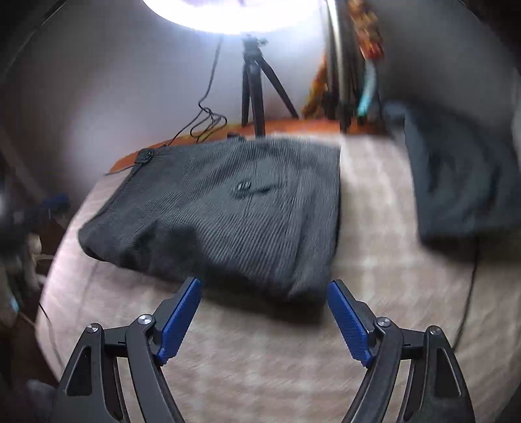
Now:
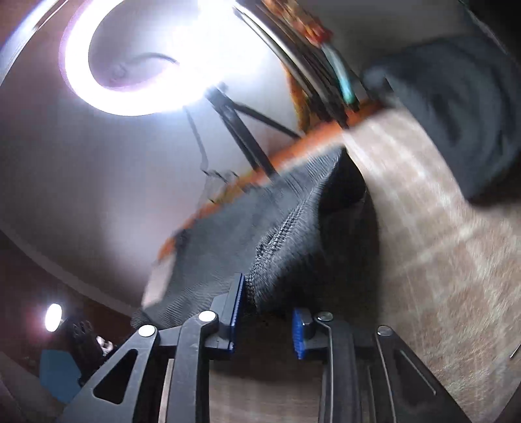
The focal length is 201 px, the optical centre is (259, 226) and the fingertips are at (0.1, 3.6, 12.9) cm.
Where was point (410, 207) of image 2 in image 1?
[370, 220]
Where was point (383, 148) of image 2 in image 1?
[367, 165]
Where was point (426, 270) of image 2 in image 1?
[364, 273]
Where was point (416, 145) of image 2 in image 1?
[396, 177]
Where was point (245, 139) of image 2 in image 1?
[254, 95]
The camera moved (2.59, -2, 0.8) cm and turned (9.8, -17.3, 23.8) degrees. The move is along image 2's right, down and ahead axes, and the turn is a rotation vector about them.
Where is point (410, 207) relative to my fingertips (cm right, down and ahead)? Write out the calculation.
In image 1: (370, 220)
Lens distortion: too large to triangulate
Estimated depth ≈ 15.5 cm
Right of the camera ≈ 14.7 cm
Down from the camera ≈ -1.9 cm
From the fingertips = (right, down, depth) − fingertips = (14.7, -1.9, 15.5) − (0.1, 3.6, 12.9) = (14.6, -5.5, 2.6) cm
Would the fingertips close on that exact spot? no
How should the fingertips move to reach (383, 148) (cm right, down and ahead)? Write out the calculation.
In image 1: (367, 165)
Lens distortion: too large to triangulate
Estimated depth ≈ 21.3 cm
Right of the camera ≈ 16.3 cm
Down from the camera ≈ -10.3 cm
From the fingertips = (right, down, depth) − fingertips = (16.3, -10.3, 21.3) − (0.1, 3.6, 12.9) = (16.2, -13.9, 8.4) cm
Would the fingertips close on that exact spot? no
